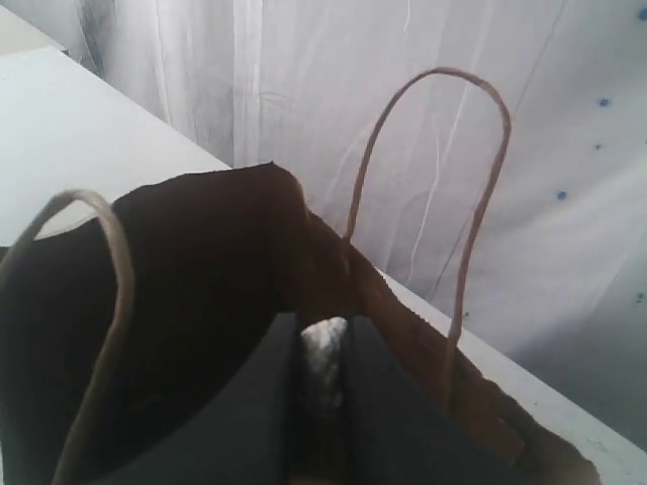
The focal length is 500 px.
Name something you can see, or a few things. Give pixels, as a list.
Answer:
- cord handles (481,207)

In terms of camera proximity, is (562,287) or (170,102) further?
(170,102)

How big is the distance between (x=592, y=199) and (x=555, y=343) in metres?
0.187

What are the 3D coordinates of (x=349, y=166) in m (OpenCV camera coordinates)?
(0.037, -0.075, 0.694)

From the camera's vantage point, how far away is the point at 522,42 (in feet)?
1.579

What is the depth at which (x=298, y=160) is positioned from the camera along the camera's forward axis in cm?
75.7

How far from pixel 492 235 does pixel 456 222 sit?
0.046m

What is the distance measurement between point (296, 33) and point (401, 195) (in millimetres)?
254

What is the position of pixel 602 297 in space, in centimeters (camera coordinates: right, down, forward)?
(29.6, 8.3, 53.4)

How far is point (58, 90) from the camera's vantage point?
2.760 ft

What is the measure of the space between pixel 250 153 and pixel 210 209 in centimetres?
54.5

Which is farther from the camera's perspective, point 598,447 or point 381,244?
point 381,244

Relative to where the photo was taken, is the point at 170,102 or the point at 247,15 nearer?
the point at 247,15

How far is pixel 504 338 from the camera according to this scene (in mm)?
633

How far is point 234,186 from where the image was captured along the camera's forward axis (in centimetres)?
30.0

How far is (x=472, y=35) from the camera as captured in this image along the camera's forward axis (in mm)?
509

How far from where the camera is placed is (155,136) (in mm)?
764

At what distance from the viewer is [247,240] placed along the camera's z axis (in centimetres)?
31.9
